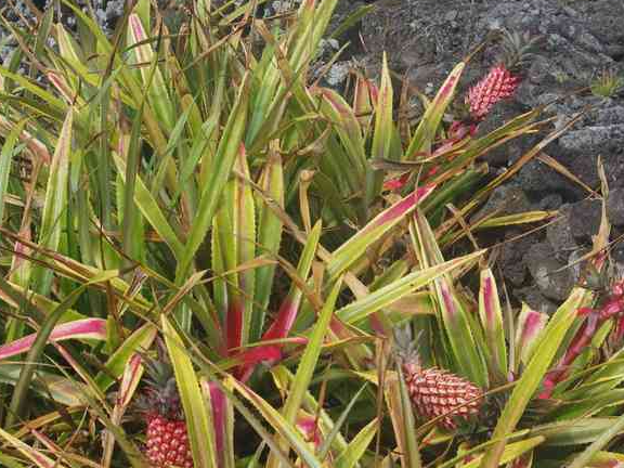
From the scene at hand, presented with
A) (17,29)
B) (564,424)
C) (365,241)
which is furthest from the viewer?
(17,29)

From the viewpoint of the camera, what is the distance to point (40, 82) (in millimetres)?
3242

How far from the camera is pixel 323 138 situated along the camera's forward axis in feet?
7.13

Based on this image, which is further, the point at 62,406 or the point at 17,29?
the point at 17,29

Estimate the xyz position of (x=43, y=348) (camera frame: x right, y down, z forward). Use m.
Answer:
(-0.51, 0.22, 1.87)

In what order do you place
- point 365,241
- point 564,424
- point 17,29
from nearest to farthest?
1. point 564,424
2. point 365,241
3. point 17,29

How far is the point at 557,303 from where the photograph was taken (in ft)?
7.26

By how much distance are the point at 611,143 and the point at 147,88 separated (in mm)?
1092

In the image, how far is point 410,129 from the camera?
273cm

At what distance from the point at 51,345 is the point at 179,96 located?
30.5 inches

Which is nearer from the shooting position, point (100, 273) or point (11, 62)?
point (100, 273)

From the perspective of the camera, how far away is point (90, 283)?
5.54 ft

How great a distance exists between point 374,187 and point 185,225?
50 cm

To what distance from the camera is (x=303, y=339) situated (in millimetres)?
1774

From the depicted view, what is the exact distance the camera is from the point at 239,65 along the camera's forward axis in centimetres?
265

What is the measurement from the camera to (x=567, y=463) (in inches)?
69.4

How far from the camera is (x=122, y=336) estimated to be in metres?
1.86

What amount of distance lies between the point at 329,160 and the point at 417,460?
1077 millimetres

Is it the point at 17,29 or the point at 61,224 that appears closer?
the point at 61,224

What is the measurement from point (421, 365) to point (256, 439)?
1.19ft

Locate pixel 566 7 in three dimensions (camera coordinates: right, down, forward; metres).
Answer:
(0.80, -0.71, 3.04)

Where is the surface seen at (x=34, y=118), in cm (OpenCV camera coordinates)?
(-69, -29, 245)

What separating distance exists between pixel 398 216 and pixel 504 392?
0.47m
